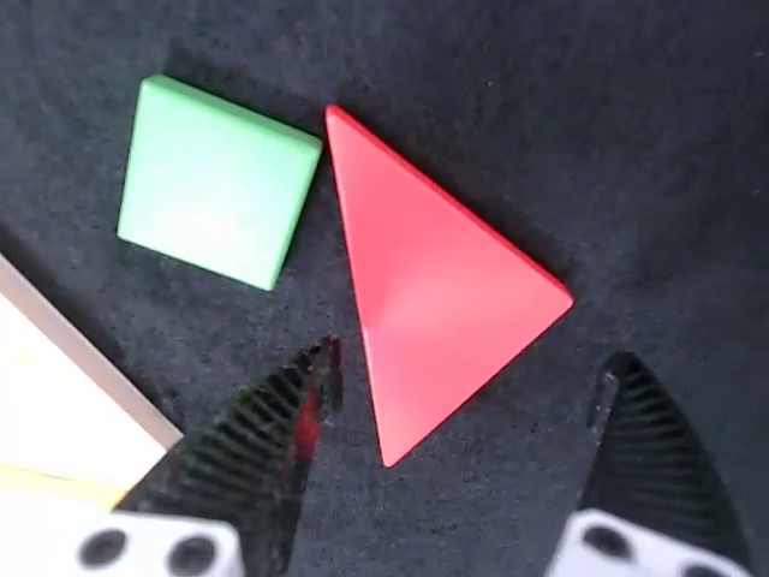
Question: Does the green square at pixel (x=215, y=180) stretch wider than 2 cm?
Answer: yep

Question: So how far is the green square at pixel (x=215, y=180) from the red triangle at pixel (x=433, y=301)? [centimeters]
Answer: roughly 5.6 cm

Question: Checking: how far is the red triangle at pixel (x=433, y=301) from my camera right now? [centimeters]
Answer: roughly 13.1 cm

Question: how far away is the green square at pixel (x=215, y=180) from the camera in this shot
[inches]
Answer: roughly 4.5 in

